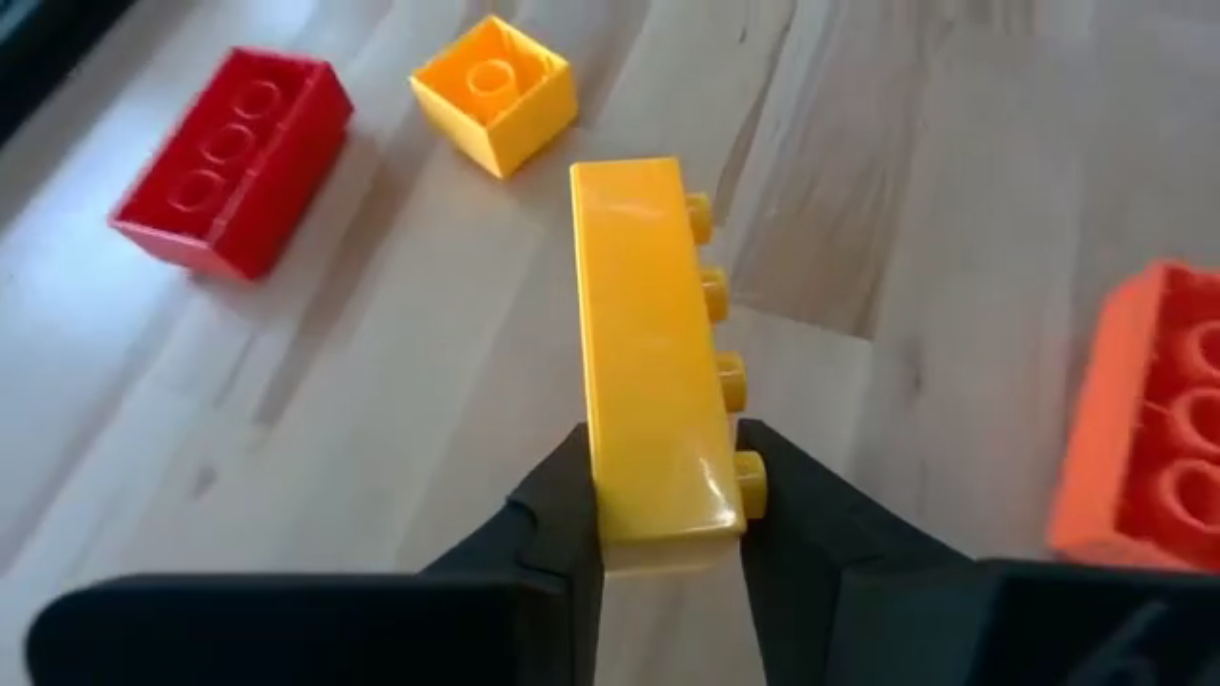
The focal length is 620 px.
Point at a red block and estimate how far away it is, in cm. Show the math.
Pixel: (214, 206)
Endpoints: (176, 262), (321, 61)
Apparent size = sqrt((321 - 176)^2 + (262 - 61)^2) = 248 px
Real size ≈ 6.8 cm
Distance = focal length * real size / apparent size = 620 * 6.8 / 248 = 17.0 cm
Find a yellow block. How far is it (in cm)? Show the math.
Pixel: (492, 88)
Endpoints: (456, 42), (542, 144)
Apparent size = sqrt((542 - 456)^2 + (144 - 42)^2) = 133 px
Real size ≈ 3.7 cm
Distance = focal length * real size / apparent size = 620 * 3.7 / 133 = 17.2 cm
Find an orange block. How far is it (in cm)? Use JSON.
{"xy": [1137, 504], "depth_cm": 11.4}
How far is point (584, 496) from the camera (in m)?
0.077
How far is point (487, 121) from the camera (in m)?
0.173
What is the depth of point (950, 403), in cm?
14.4
